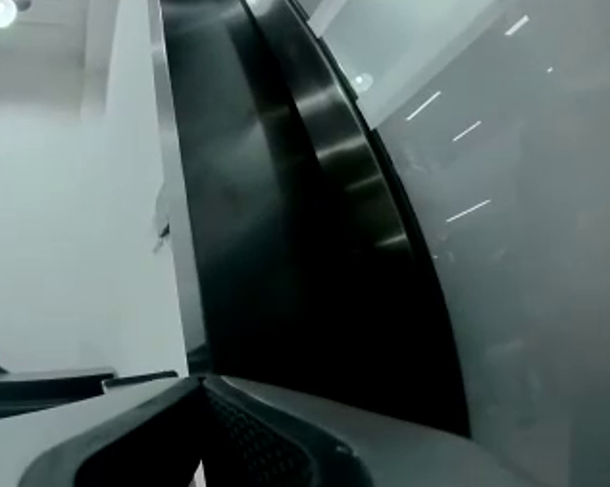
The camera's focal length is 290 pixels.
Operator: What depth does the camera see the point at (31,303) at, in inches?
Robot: Estimated at 85.6 inches.
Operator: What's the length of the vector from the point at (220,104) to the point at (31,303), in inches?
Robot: roughly 134.4 inches
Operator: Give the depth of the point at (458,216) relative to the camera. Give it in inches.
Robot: Somewhere near 12.3 inches.
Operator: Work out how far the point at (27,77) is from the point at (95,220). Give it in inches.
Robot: Roughly 113.2 inches in a straight line.
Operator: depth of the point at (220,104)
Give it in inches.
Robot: Around 14.6 inches.
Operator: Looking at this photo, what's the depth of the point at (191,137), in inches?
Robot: Roughly 12.6 inches.
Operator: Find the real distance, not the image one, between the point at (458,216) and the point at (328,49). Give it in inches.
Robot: Just about 12.2 inches.
